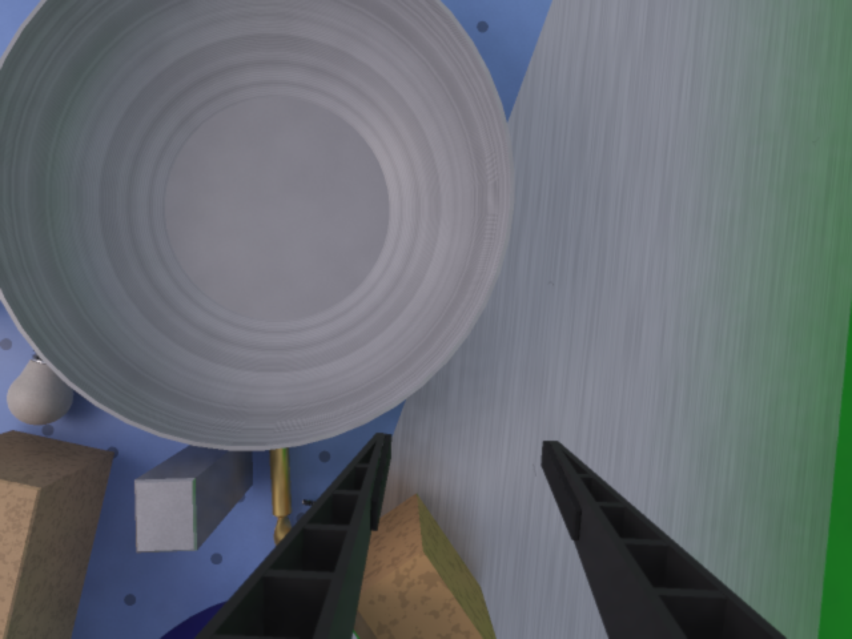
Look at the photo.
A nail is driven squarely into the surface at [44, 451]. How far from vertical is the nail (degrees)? 90
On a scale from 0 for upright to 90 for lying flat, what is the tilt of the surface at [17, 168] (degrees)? 23
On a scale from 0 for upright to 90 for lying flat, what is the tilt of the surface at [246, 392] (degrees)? 47
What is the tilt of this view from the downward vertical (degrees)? 3
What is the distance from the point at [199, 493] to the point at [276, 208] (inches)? 5.1
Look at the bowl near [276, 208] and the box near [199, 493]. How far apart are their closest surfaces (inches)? 0.2
